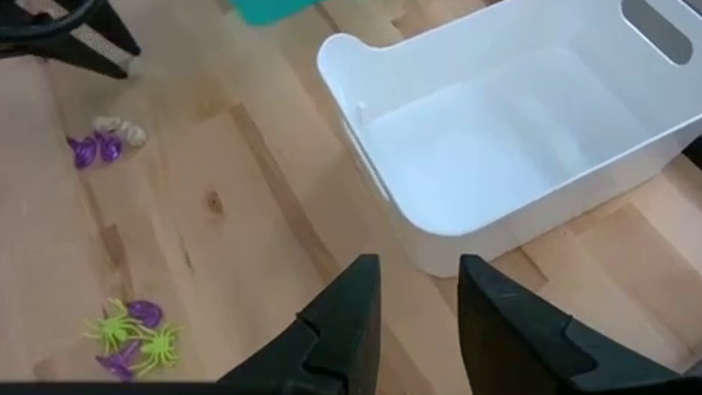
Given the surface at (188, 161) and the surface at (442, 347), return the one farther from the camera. The surface at (188, 161).
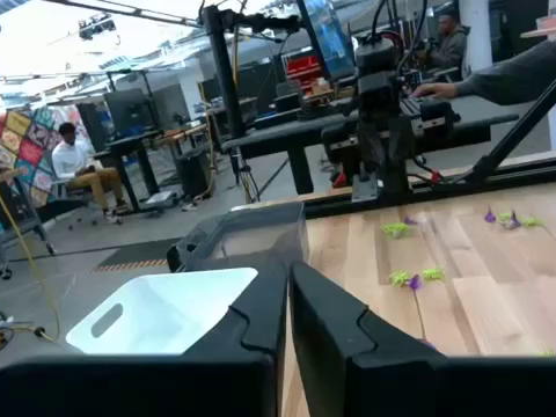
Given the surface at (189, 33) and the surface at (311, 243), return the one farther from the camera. The surface at (189, 33).
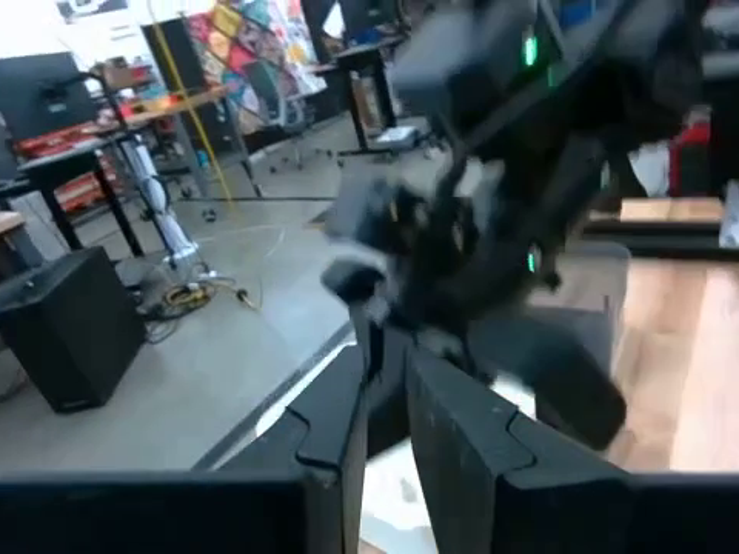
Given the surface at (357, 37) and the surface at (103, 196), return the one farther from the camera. The surface at (357, 37).
